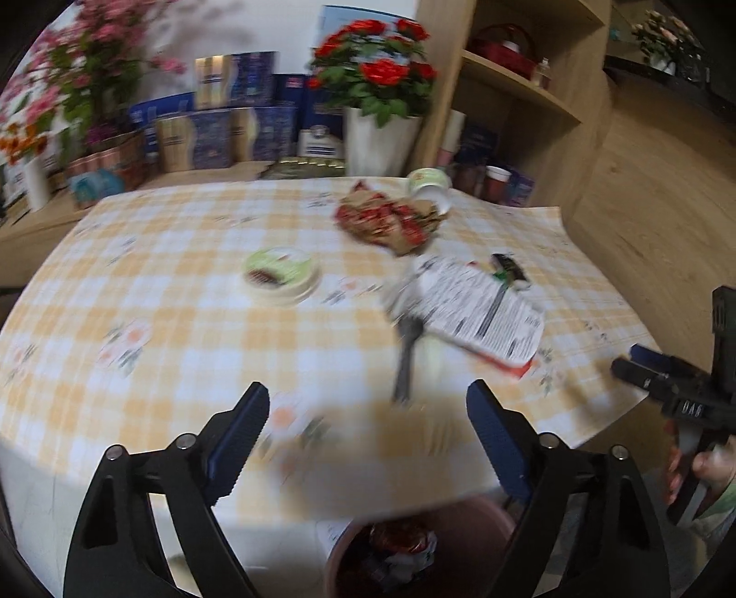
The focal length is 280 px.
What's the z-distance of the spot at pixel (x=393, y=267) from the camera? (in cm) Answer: 36 centimetres
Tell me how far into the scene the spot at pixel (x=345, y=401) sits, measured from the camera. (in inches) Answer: 8 inches
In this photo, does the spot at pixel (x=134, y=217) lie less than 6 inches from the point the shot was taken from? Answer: No
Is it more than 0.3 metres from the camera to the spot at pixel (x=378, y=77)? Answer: Yes
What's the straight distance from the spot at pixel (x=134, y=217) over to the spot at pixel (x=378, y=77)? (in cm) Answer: 49 centimetres
